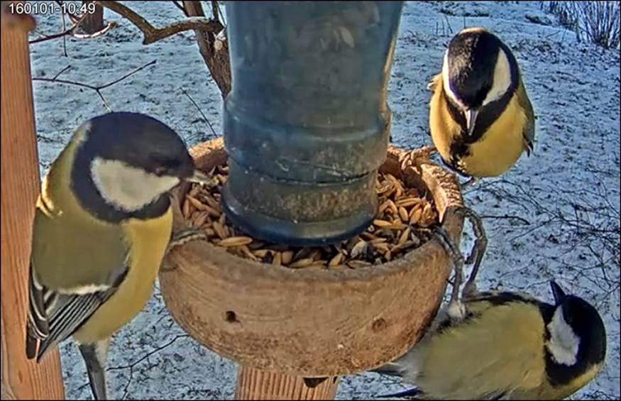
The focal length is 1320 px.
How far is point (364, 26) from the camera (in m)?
0.475
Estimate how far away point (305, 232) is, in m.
0.521
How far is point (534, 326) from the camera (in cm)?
62.7
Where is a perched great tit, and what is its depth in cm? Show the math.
Position in the image: (102, 234)
Endpoints: (38, 360), (140, 115)
Apparent size = √((140 - 38)² + (360 - 115)²) = 265 px
True size ≈ 10.3 cm
Distance = focal length × true size / apparent size = 1320 × 10.3 / 265 = 51.3 cm
